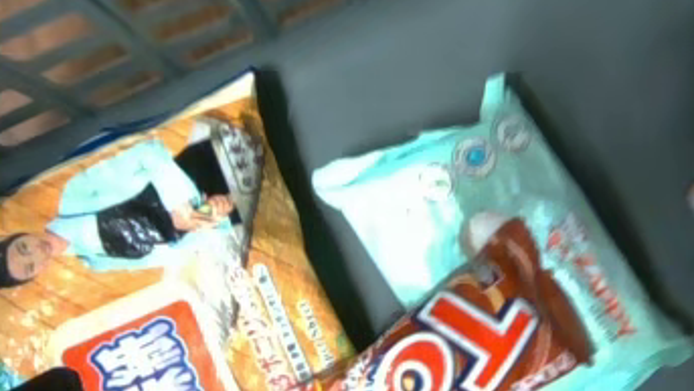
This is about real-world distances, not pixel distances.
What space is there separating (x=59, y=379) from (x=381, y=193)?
0.139m

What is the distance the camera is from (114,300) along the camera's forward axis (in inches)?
8.64

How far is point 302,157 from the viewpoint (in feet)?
0.819

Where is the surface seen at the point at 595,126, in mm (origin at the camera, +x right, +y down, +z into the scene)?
(93, -26, 239)

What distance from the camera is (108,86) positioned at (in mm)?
229

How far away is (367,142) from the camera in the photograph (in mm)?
248

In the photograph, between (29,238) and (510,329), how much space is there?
15.9 centimetres

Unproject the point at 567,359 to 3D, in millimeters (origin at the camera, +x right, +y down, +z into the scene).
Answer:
(72, 53, 210)

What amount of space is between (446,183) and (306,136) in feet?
0.195

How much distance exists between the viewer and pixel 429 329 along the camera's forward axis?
208mm

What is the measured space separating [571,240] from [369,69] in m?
0.097

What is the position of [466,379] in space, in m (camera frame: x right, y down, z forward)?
(0.038, 0.058, 0.206)

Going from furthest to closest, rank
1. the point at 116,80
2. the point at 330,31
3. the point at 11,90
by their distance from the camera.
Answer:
the point at 330,31, the point at 116,80, the point at 11,90

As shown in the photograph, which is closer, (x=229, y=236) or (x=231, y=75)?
(x=229, y=236)

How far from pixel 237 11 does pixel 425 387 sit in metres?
0.135

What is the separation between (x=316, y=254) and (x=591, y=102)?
118 millimetres

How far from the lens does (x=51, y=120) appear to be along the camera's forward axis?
0.770ft

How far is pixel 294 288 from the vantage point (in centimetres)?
22.6

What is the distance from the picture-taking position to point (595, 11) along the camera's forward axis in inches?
9.48

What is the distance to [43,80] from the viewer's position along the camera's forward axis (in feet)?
0.682

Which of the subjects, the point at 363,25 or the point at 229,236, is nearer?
the point at 229,236

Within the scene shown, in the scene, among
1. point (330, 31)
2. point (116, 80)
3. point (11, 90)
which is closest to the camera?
point (11, 90)

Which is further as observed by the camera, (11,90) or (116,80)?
(116,80)
